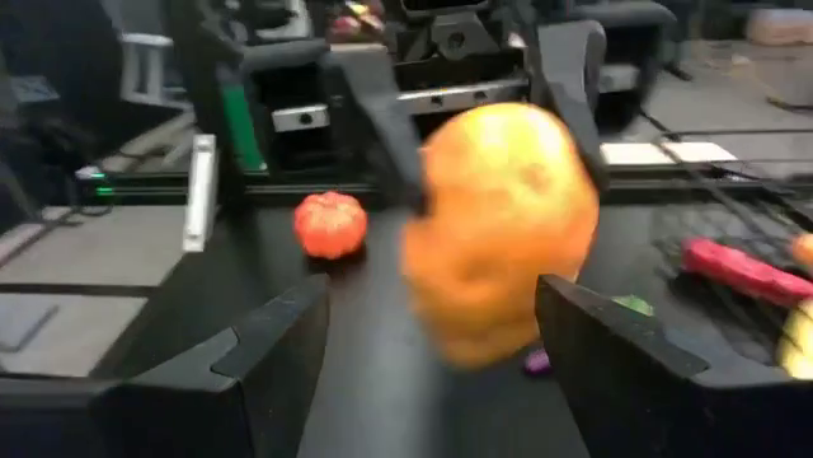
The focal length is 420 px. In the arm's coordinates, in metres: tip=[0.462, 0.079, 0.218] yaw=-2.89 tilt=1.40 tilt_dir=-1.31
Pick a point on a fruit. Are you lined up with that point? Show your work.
Fruit: at (502, 242)
Spot straight below the gripper: below the picture
Error right in the picture ~ 0.017 m
Error up in the picture ~ 0.009 m
Picture right, in the arm's axes = (cos(yaw), sin(yaw)) = (cos(-2.89), sin(-2.89)) = (-0.969, -0.249)
Picture up, in the arm's axes = (-sin(yaw), cos(yaw)) = (0.249, -0.969)
Move = error right * picture right + error up * picture up = 0.017 * (-0.969, -0.249) + 0.009 * (0.249, -0.969) = (-0.014, -0.013) m
Target = tip + move = (0.462, 0.079) + (-0.014, -0.013) = (0.448, 0.066) m
Distance to move = sqrt((-0.014)**2 + (-0.013)**2) = 0.019 m
Lined up (within 0.02 m)? 0.019 < 0.02, so yes
